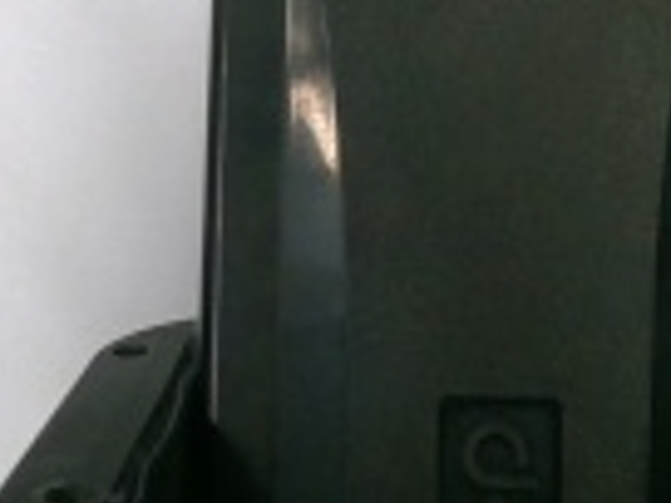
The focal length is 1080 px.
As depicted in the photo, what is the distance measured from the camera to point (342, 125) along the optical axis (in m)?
0.08

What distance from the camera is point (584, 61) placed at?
79mm

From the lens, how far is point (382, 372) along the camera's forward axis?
76 millimetres

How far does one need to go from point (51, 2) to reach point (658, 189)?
0.09 meters

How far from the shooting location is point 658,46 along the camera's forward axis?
3.13 inches

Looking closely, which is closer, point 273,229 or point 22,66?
point 273,229

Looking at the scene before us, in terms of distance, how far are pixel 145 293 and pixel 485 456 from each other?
0.06 m

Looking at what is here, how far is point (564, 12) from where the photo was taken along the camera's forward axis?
0.08m

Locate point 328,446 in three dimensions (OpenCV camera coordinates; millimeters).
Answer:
(0, 14, 75)

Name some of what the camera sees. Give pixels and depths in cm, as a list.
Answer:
- eraser (495, 224): 7.8 cm

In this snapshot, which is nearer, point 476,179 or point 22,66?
point 476,179

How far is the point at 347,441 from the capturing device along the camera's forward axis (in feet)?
0.25

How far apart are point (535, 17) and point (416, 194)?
0.02 m

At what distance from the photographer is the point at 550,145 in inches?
3.09

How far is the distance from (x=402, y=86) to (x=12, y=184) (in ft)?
0.22

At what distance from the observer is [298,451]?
7.5cm

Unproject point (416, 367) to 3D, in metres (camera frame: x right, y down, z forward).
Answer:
(0.006, 0.008, 0.076)
